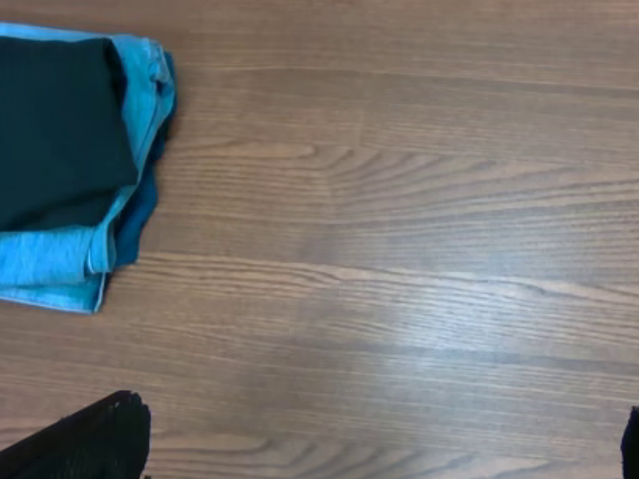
What's the range from the camera to pixel (335, 97)? Round it.
54 centimeters, roughly.
Along the viewing direction, how far away is pixel (6, 321)? Round it.
It's roughly 52 centimeters from the lens.
Pixel (513, 229): less than 80 centimeters from camera? Reply YES or NO.
YES
